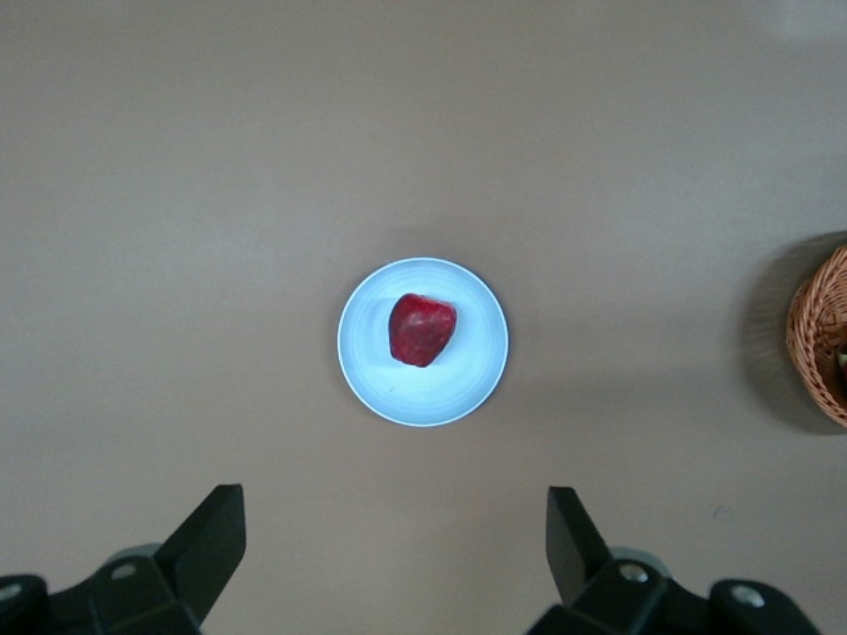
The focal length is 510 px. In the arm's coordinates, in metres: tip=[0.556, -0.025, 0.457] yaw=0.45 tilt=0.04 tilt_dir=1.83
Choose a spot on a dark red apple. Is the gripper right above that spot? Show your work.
Dark red apple: pixel (421, 323)
Where the gripper would land: (416, 361)
Offset right in the image ≈ 0.006 m
Offset up in the image ≈ 0.043 m
Image right, in the arm's axes = (cos(yaw), sin(yaw)) = (cos(0.45), sin(0.45)) = (0.900, 0.435)
Image up, in the arm's axes = (-sin(yaw), cos(yaw)) = (-0.435, 0.900)
Move = offset right × image right + offset up × image up = 0.006 × (0.900, 0.435) + 0.043 × (-0.435, 0.900) = (-0.013, 0.041) m
New position = tip + move = (0.556, -0.025) + (-0.013, 0.041) = (0.543, 0.016) m
Distance to move = √((-0.013)² + 0.041²) = 0.043 m
Lined up (within 0.02 m)? 0.043 ≥ 0.02, so no
